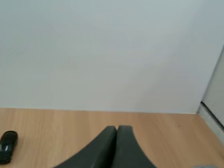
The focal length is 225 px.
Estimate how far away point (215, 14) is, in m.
0.537
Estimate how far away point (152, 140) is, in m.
0.529
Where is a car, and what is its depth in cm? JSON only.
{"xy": [5, 147], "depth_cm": 39.3}
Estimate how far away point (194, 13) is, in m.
0.518
